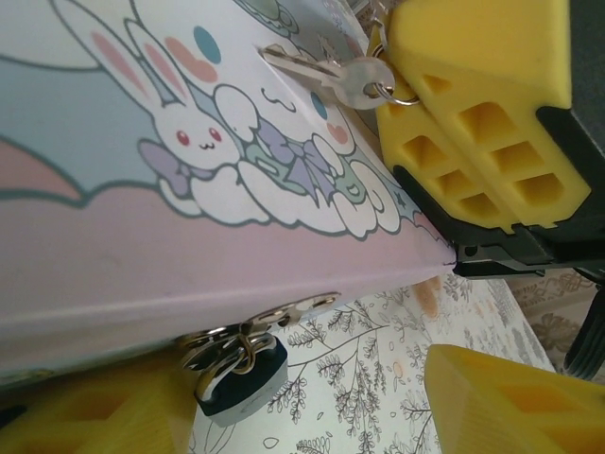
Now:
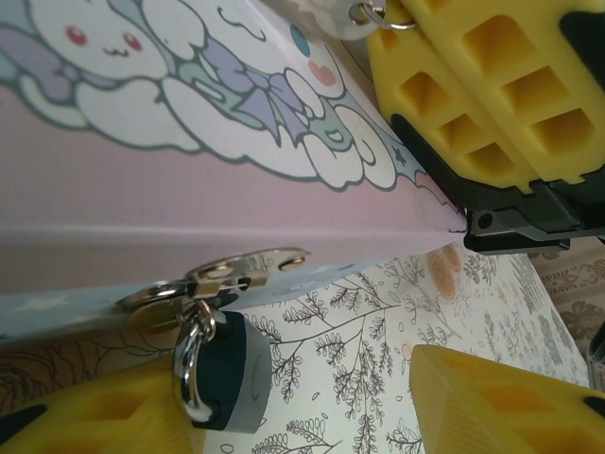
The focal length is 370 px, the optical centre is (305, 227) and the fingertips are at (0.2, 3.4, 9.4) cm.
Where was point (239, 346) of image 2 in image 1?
[270, 372]
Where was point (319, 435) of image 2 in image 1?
[325, 452]
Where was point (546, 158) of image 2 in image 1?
[526, 207]
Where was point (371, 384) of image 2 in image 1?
[367, 402]
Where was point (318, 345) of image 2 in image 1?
[319, 367]
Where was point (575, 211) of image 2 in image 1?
[549, 249]
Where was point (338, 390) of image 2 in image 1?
[340, 409]
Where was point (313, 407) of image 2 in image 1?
[318, 426]
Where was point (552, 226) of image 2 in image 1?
[531, 260]
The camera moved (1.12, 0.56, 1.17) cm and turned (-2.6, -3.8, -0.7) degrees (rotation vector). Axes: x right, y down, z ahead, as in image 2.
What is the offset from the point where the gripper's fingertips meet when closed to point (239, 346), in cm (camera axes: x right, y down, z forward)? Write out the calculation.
Match in image 1: (270, 372)
Lens distortion: small
Without the rotation = (270, 372) rotated by (2.6, 3.8, 0.7) degrees = (293, 352)
Disparity in x = 293 - 239 = 54 px
Pixels from centre = 293 - 305 = -12 px
Depth = (focal length · move right - pixels from centre · move ahead) / disparity = (370 · 1.12 - (-12) · 1.17) / 54 = (414.4 - (-14.04)) / 54 = 428.44 / 54 = 7.9 cm
Right of the camera = (x - centre x) · depth / focal length = (239 - 305) · 7.9 / 370 = -1.4 cm
Down from the camera = (y - centre y) · depth / focal length = (346 - 227) · 7.9 / 370 = 2.5 cm
From the fingertips = (right, down, depth) - fingertips = (-1.4, 2.5, 7.9) - (0.2, 3.4, 9.4) = (-1.6, -0.9, -1.5) cm
Between the fingers? maybe
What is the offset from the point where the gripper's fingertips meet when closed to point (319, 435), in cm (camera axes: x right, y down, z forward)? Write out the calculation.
Match in image 1: (325, 452)
Lens distortion: small
Without the rotation = (325, 452) rotated by (2.6, 3.8, 0.7) degrees = (346, 431)
Disparity in x = 346 - 319 = 27 px
Pixels from centre = 346 - 305 = 41 px
Depth = (focal length · move right - pixels from centre · move ahead) / disparity = (370 · 1.12 - 41 · 1.17) / 27 = (414.4 - 47.97) / 27 = 366.43 / 27 = 13.6 cm
Right of the camera = (x - centre x) · depth / focal length = (319 - 305) · 13.6 / 370 = 0.5 cm
Down from the camera = (y - centre y) · depth / focal length = (435 - 227) · 13.6 / 370 = 7.6 cm
From the fingertips = (right, down, depth) - fingertips = (0.5, 7.6, 13.6) - (0.2, 3.4, 9.4) = (0.3, 4.2, 4.2) cm
Between the fingers? no
